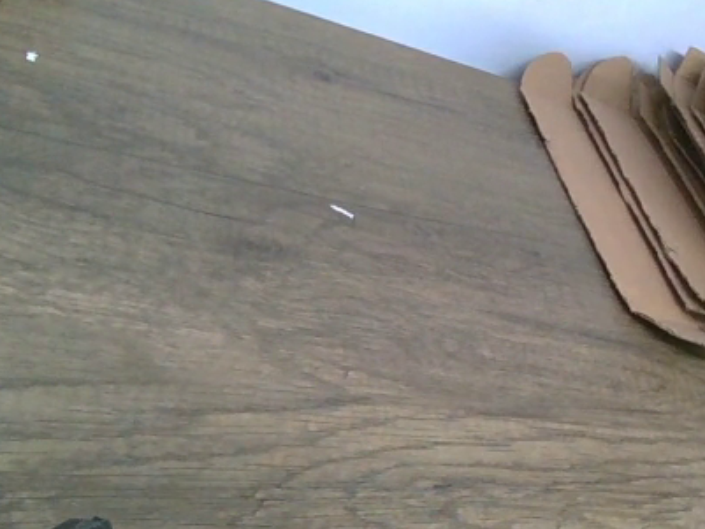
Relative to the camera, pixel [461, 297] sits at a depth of 0.36 m.
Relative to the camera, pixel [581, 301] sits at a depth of 0.40 m.
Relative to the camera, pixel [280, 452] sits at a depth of 0.26 m.
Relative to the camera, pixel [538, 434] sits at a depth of 0.31 m.
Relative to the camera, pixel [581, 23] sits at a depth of 0.60 m.
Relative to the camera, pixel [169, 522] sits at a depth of 0.23 m.
